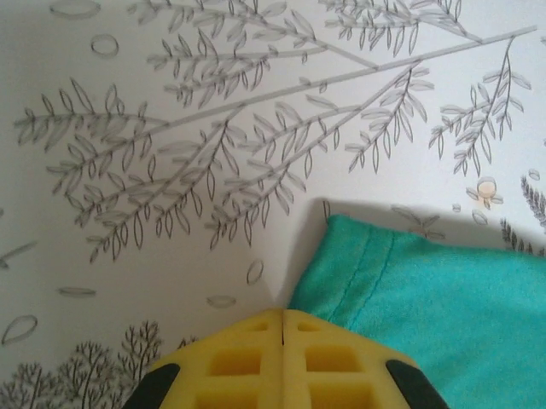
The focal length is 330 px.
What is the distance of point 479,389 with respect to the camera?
0.356 feet

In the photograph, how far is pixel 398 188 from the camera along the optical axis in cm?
10.7

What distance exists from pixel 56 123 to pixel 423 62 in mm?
111

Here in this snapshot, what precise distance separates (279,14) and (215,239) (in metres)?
0.07

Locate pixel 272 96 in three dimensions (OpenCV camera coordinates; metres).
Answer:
(-0.001, -0.032, 0.097)

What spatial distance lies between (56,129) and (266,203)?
0.188 ft

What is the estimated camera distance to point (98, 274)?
0.279ft

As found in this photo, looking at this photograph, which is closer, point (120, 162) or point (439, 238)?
point (120, 162)

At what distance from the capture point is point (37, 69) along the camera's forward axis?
0.270ft

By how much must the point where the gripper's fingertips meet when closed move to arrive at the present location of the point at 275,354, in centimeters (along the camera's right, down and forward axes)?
(-0.2, -0.4, -2.7)

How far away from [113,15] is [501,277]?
14.0 cm

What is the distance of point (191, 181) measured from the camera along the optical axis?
3.58 inches

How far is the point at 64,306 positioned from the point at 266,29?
0.09m

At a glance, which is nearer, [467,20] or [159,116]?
[159,116]

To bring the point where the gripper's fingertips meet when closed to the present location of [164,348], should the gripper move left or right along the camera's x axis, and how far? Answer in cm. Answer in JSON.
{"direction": "left", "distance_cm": 3.2}

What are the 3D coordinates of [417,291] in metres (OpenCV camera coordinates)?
(0.044, 0.027, 0.102)

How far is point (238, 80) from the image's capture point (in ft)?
0.31

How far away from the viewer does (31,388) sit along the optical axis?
81mm

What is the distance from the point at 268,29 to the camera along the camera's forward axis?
9.7 cm

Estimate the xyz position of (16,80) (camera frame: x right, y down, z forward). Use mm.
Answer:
(-64, -31, 81)

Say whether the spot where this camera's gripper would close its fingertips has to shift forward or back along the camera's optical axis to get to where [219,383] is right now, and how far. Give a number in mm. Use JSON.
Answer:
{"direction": "back", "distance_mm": 35}

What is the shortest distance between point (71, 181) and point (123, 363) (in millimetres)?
49

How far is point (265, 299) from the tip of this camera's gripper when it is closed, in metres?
0.009

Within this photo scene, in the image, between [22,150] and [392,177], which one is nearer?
[22,150]

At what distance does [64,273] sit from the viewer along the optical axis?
0.08m
